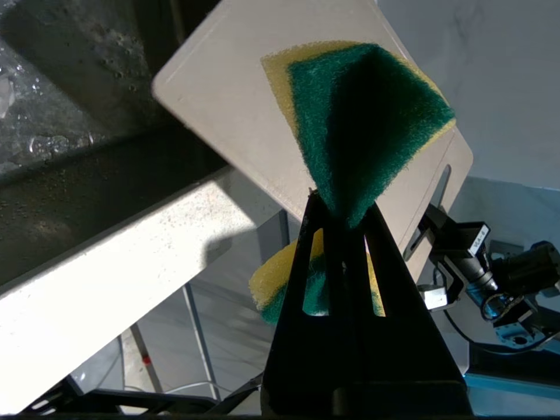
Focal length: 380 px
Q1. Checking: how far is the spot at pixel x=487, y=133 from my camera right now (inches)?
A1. about 21.9 in

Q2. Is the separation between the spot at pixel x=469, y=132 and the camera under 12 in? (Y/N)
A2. N

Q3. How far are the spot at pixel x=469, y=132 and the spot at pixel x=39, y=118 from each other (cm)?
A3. about 58.2 cm

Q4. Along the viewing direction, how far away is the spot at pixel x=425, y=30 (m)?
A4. about 0.549 m

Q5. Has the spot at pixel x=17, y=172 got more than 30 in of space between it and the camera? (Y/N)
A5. N

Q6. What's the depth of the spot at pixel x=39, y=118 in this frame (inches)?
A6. about 18.2 in

